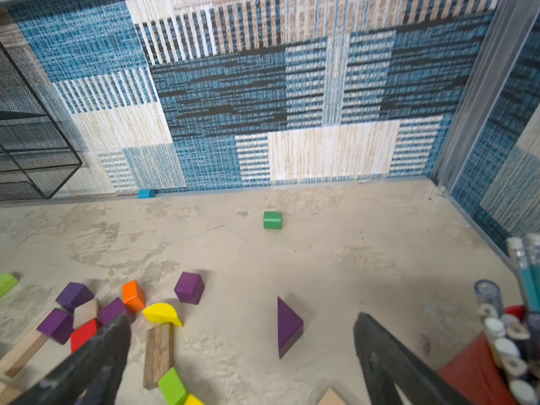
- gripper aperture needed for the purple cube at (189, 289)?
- 3.8 cm
